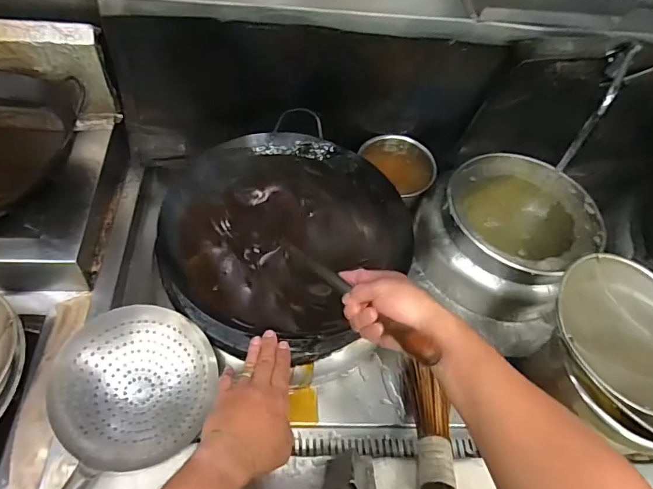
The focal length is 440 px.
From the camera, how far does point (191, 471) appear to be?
0.425m

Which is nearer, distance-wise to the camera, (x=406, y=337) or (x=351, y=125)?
(x=406, y=337)

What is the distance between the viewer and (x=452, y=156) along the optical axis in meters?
1.104

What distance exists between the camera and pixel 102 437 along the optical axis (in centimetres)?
65.2

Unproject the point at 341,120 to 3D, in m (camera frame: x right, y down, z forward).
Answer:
(0.030, -0.286, 1.025)

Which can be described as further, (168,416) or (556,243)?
(556,243)

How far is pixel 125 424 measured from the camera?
680 millimetres

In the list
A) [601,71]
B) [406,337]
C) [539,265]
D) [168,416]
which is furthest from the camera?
[601,71]

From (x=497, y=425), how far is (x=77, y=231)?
29.23 inches

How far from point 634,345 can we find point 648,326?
4.1cm

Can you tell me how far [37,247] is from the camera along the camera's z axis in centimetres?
75.1

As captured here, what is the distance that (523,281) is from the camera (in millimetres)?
866

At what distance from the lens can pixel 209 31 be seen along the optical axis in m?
0.837

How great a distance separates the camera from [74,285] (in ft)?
2.978

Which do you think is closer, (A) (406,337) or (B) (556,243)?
(A) (406,337)

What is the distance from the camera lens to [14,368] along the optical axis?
66.5 cm

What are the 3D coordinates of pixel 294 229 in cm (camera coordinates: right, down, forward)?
(-6.3, -2.8, 82.0)

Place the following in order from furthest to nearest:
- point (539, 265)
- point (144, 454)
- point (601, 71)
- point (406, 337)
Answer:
point (601, 71), point (539, 265), point (144, 454), point (406, 337)

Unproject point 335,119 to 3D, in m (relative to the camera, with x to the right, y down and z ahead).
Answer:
(0.018, -0.288, 1.020)

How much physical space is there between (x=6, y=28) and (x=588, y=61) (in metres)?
1.157

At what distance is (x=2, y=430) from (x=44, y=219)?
0.376 metres

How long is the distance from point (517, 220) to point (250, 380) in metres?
0.666

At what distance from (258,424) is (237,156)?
0.532m
